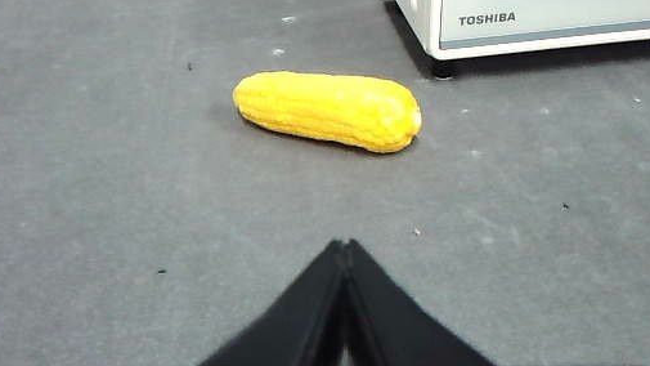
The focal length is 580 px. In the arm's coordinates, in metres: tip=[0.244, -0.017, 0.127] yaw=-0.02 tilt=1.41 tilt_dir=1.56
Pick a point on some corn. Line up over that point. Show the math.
Corn: pixel (327, 110)
Going straight down, the gripper lands: below the picture
Offset right in the picture ≈ -0.015 m
Offset up in the picture ≈ 0.234 m
Picture right, in the arm's axes = (cos(yaw), sin(yaw)) = (cos(-0.02), sin(-0.02)) = (1.000, -0.020)
Picture up, in the arm's axes = (-sin(yaw), cos(yaw)) = (0.020, 1.000)
Move = offset right * picture right + offset up * picture up = -0.015 * (1.000, -0.020) + 0.234 * (0.020, 1.000) = (-0.010, 0.234) m
Target = tip + move = (0.244, -0.017) + (-0.010, 0.234) = (0.234, 0.217) m
Length of the move = sqrt((-0.010)^2 + 0.234^2) = 0.234 m
Lined up already (within 0.02 m)? 0.234 >= 0.02, so no
